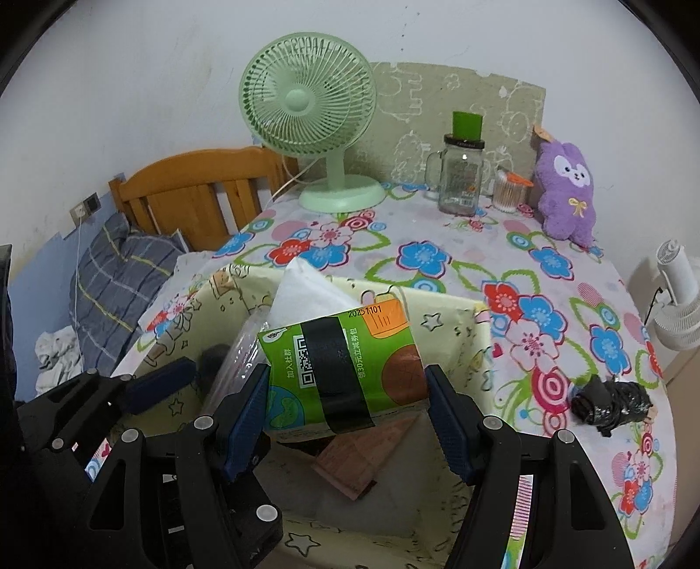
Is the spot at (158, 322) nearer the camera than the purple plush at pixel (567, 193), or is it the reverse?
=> the spot at (158, 322)
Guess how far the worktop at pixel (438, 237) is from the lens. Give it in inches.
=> approximately 15.5 inches
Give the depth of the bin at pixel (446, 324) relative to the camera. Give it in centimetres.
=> approximately 16.6 centimetres
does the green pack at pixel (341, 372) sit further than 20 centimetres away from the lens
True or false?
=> false
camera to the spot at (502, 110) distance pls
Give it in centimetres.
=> approximately 38.1 centimetres
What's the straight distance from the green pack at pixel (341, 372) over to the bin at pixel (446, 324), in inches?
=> approximately 3.4 inches
